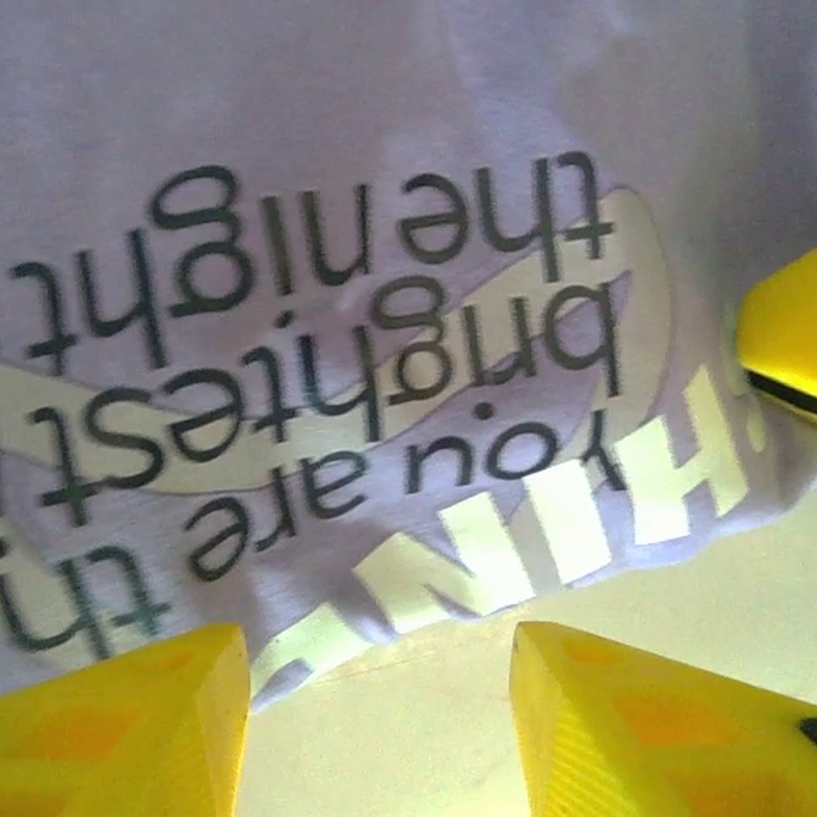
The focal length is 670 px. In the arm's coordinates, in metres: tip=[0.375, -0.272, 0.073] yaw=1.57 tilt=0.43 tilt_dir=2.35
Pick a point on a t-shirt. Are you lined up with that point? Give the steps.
T-shirt: at (305, 322)
Where the gripper would land: (317, 560)
Gap right in the picture ≈ 0.000 m
Gap up in the picture ≈ 0.046 m
Picture right, in the arm's axes = (cos(yaw), sin(yaw)) = (cos(1.57), sin(1.57)) = (0.001, 1.000)
Picture up, in the arm's axes = (-sin(yaw), cos(yaw)) = (-1.000, 0.001)
Move = gap right * picture right + gap up * picture up = 0.000 * (0.001, 1.000) + 0.046 * (-1.000, 0.001) = (-0.046, 0.000) m
Target = tip + move = (0.375, -0.272) + (-0.046, 0.000) = (0.329, -0.272) m
Distance to move = sqrt((-0.046)^2 + 0.000^2) = 0.046 m
Lined up (within 0.02 m)? 0.046 >= 0.02, so no
